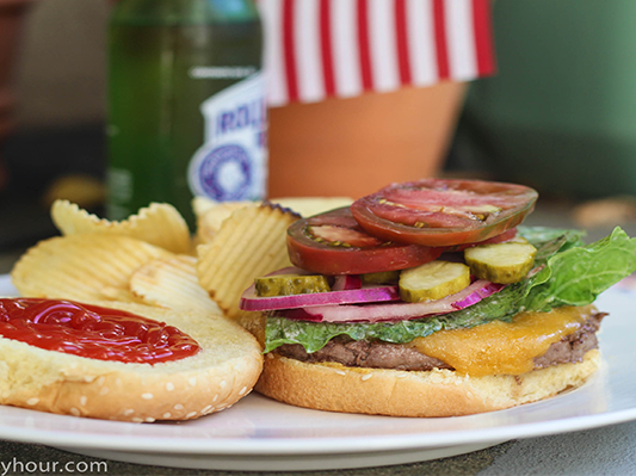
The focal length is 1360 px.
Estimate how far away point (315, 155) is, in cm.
76.9
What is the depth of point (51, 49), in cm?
105.6
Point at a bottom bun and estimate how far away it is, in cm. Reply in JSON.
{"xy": [413, 388], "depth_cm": 40.9}
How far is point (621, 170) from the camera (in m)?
0.95
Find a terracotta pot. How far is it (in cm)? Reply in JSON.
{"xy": [362, 142], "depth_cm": 76.6}
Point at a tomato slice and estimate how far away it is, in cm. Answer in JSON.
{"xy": [444, 210], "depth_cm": 42.6}
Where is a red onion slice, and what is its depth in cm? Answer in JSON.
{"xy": [394, 309], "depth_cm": 41.6}
